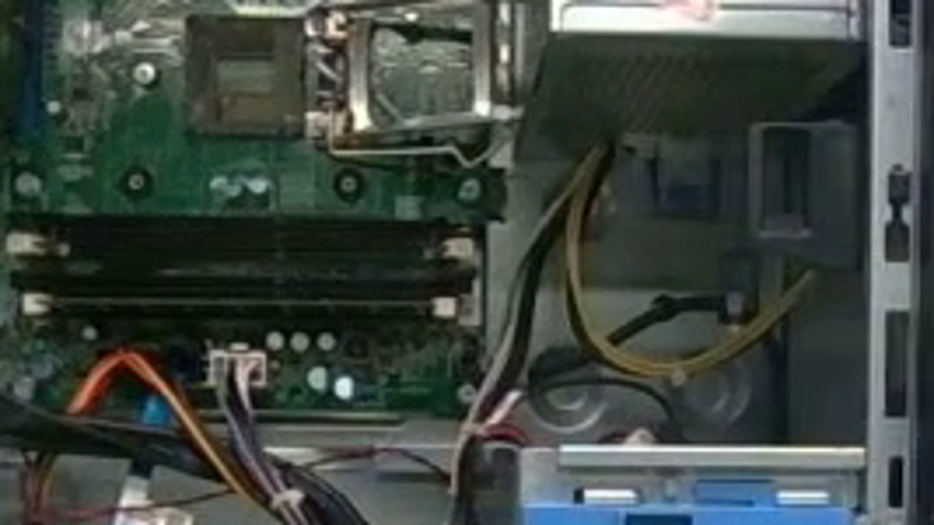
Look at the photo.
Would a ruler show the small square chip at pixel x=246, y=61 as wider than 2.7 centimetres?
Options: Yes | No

Yes

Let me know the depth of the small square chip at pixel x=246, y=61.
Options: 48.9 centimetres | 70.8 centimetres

48.9 centimetres

